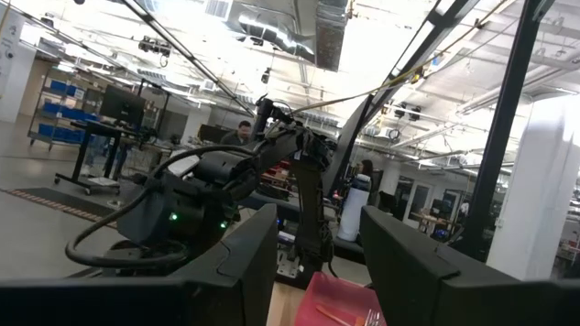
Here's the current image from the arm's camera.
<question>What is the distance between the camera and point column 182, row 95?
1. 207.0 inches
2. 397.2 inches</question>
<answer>1. 207.0 inches</answer>
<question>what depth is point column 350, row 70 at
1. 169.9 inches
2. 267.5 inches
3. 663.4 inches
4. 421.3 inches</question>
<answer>1. 169.9 inches</answer>
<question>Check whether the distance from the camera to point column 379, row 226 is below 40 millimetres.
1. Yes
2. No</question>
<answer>2. No</answer>
